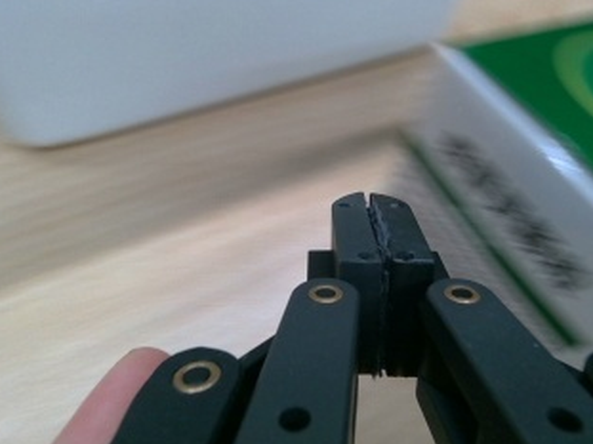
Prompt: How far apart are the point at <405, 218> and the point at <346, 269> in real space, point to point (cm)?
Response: ~2.5 centimetres

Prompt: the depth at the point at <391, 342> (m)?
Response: ~0.084 metres

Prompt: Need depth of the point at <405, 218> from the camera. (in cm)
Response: ~9.7 centimetres

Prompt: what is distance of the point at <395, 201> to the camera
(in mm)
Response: ~110 millimetres

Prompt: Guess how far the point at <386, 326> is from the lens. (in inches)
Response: ~3.3 inches

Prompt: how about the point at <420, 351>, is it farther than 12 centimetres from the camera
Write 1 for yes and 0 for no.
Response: 0

